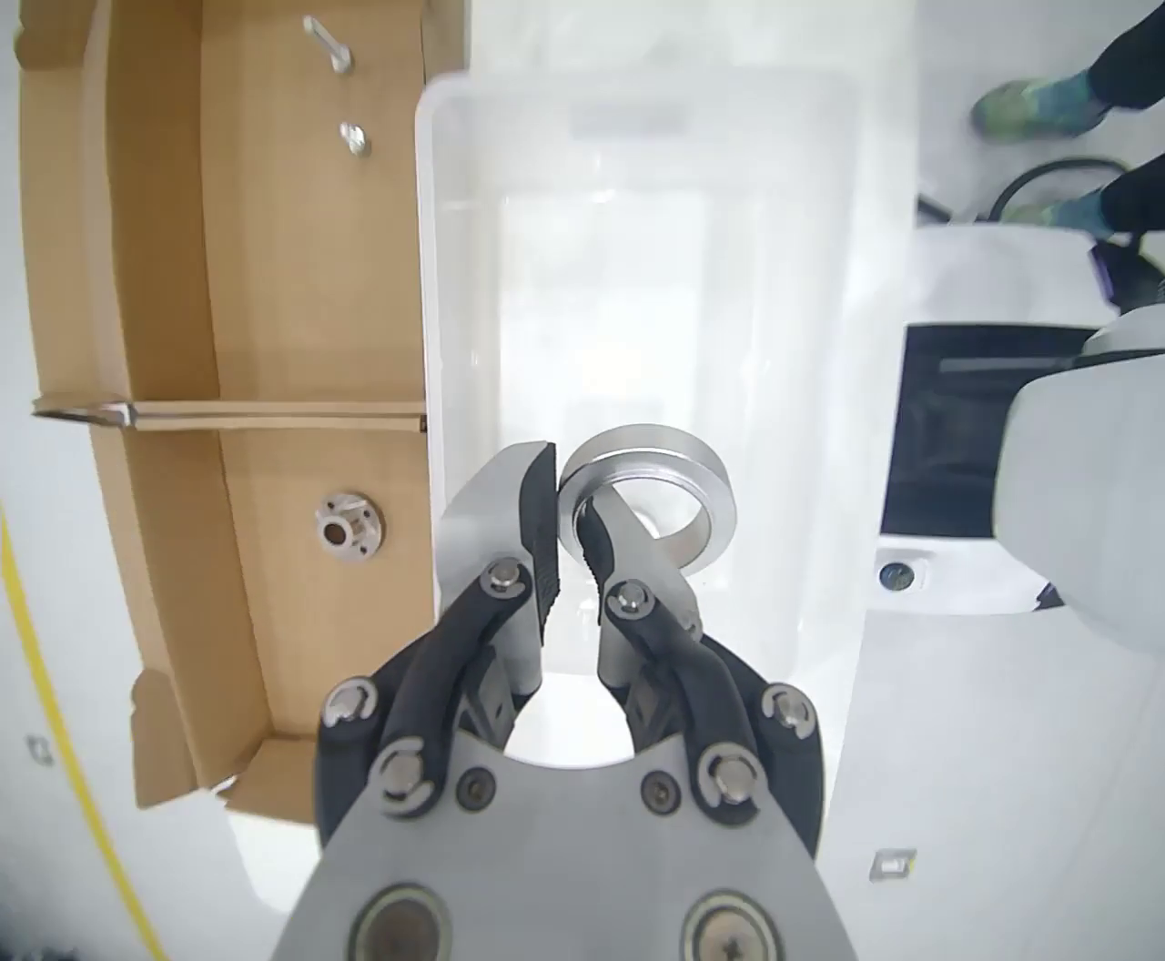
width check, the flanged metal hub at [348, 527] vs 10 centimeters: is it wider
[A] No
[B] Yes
A
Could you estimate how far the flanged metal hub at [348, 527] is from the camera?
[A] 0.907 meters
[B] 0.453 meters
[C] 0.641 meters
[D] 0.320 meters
D
